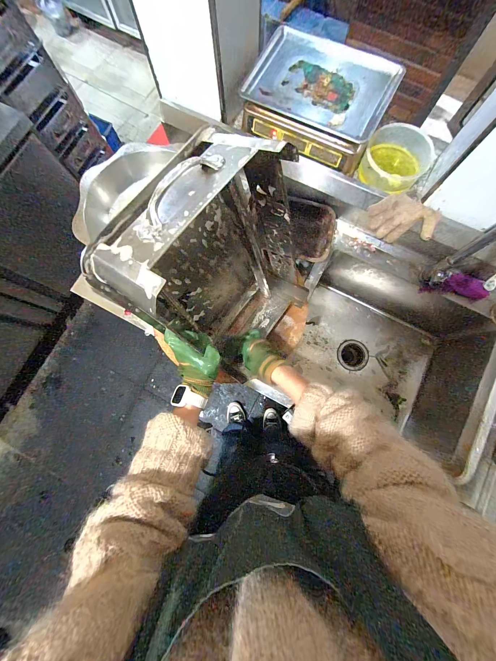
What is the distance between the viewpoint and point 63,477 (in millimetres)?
1446

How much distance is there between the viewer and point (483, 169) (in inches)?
22.20

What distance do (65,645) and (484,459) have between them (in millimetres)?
823

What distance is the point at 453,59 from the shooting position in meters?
1.037

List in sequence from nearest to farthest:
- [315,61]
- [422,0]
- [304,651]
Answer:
[304,651], [315,61], [422,0]

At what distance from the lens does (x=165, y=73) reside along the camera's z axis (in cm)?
66.0

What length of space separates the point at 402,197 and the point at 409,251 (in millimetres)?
163

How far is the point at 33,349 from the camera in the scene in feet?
4.412

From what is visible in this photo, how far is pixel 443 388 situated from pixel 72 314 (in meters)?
1.746

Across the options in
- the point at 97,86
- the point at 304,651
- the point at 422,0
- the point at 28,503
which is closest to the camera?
the point at 304,651

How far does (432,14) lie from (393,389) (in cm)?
149.4

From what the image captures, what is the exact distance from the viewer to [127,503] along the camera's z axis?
0.320 m

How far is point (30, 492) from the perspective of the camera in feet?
4.470

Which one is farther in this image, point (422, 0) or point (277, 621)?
point (422, 0)

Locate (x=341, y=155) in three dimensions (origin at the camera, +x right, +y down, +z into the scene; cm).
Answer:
(23.0, -43.1, 62.0)

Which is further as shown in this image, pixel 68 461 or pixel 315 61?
pixel 68 461

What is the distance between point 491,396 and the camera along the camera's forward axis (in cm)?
64.0

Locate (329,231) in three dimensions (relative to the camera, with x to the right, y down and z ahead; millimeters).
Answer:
(221, -267, 678)

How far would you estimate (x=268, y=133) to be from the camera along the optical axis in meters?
0.655

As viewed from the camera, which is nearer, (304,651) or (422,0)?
(304,651)

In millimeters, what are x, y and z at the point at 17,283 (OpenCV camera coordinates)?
(-1023, -208, 1117)

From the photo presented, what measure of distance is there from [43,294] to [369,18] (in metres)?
1.988

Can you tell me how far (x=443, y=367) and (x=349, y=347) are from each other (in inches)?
11.11
